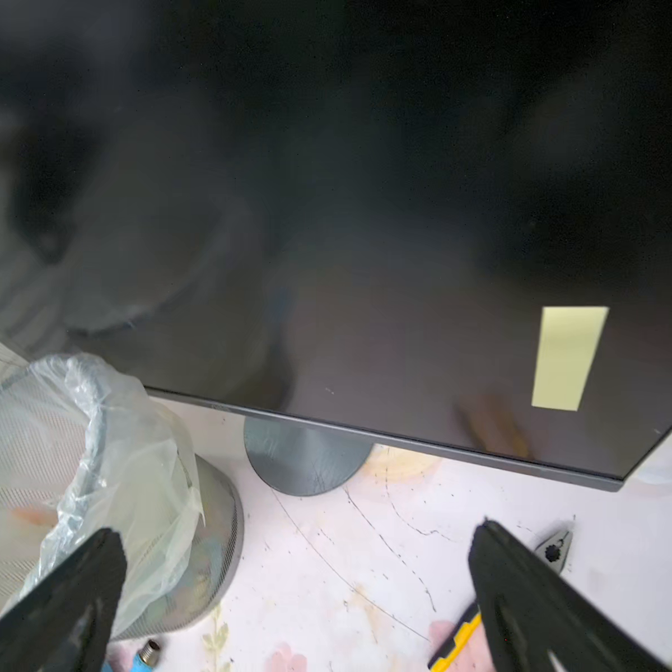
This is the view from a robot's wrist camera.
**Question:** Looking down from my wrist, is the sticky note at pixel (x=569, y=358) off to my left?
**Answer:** No.

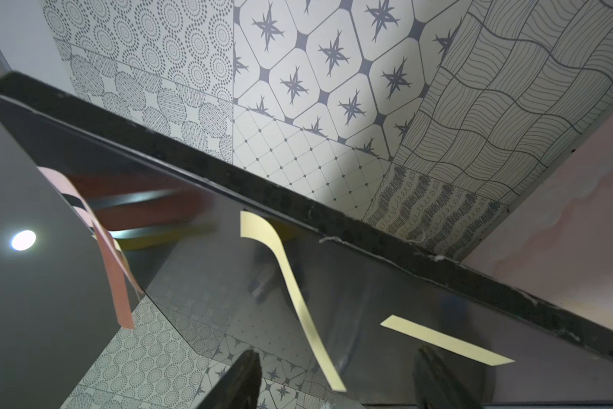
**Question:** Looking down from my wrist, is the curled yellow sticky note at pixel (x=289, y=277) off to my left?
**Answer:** Yes.

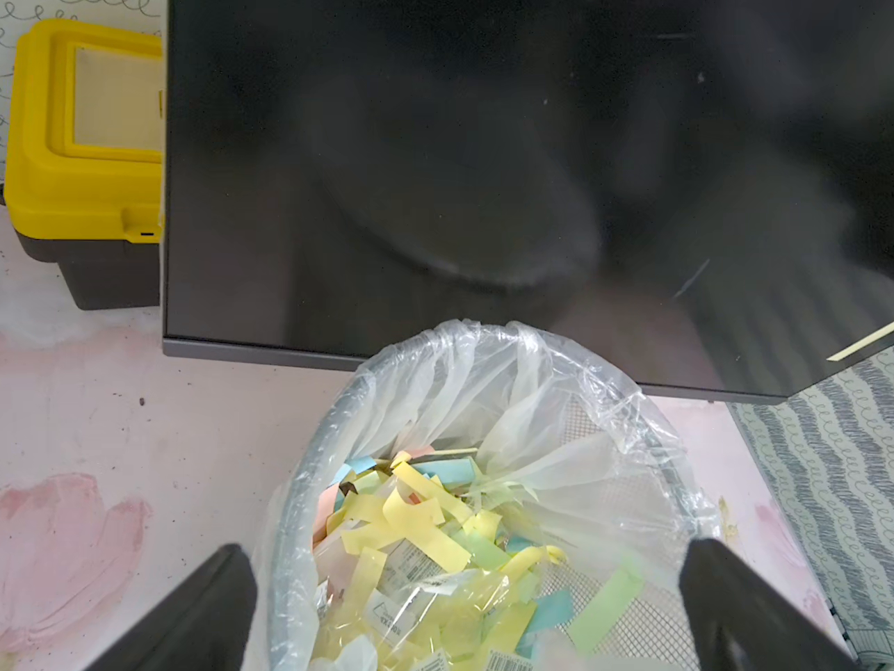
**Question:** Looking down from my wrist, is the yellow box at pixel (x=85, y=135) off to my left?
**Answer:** Yes.

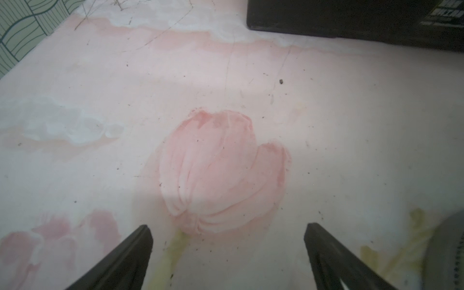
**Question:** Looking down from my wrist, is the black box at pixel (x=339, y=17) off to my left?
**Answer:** No.

